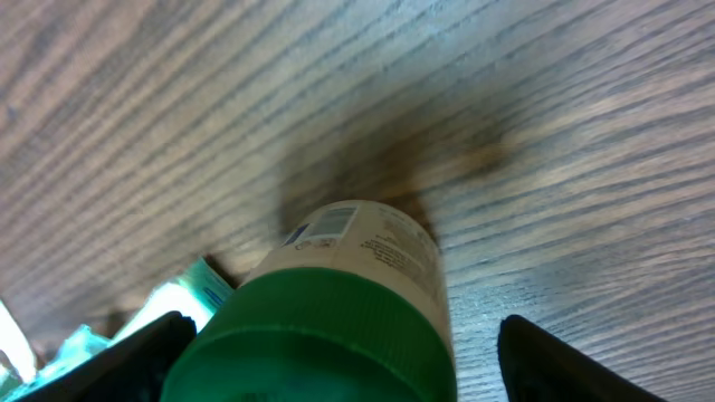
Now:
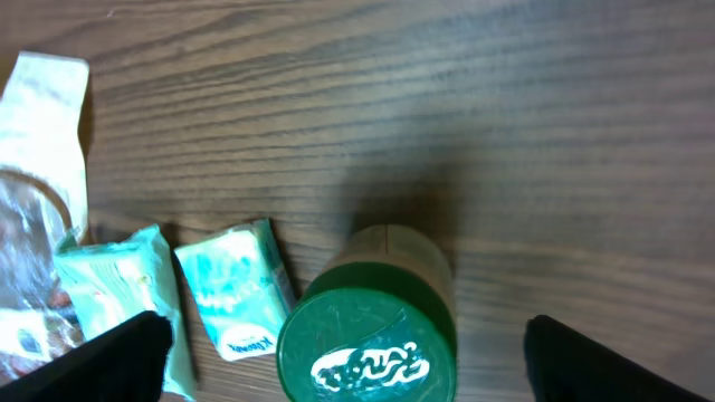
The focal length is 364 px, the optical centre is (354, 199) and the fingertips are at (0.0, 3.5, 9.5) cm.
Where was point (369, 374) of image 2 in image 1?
out of view
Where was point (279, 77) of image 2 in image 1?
[127, 82]
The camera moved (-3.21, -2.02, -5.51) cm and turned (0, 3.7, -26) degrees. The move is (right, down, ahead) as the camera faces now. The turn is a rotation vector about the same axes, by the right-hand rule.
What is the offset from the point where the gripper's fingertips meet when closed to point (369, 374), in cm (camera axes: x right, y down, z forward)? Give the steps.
In image 1: out of view, so can't triangulate
Estimated depth ≈ 12.4 cm
Right of the camera = (x − centre x) × depth / focal length = (369 − 354) × 12.4 / 364 = 0.5 cm
Down from the camera = (y − centre y) × depth / focal length = (374 − 199) × 12.4 / 364 = 6.0 cm
From the fingertips = (right, down, depth) − fingertips = (0.5, 6.0, 12.4) − (0.0, 3.5, 9.5) = (0.5, 2.5, 2.9) cm
Between the fingers? no
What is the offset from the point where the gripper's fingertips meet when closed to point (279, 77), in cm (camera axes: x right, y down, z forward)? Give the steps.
In image 1: (127, 82)
Lens distortion: small
Corrected for the turn = (127, 82) rotated by (0, -3.7, 26) degrees = (172, -19)
Disparity in x = 172 − 279 = -107 px
Pixels from centre = 172 − 354 = -182 px
Depth = (focal length × move right − pixels from centre × move ahead) / disparity = (364 × (-3.21) − (-182) × (-5.51)) / (-107) = (-1168.44 − 1002.82) / (-107) = -2171.26 / (-107) = 20.3 cm
Right of the camera = (x − centre x) × depth / focal length = (279 − 354) × 20.3 / 364 = -4.2 cm
Down from the camera = (y − centre y) × depth / focal length = (77 − 199) × 20.3 / 364 = -6.8 cm
From the fingertips = (right, down, depth) − fingertips = (-4.2, -6.8, 20.3) − (0.0, 3.5, 9.5) = (-4.2, -10.3, 10.8) cm
Between the fingers? no
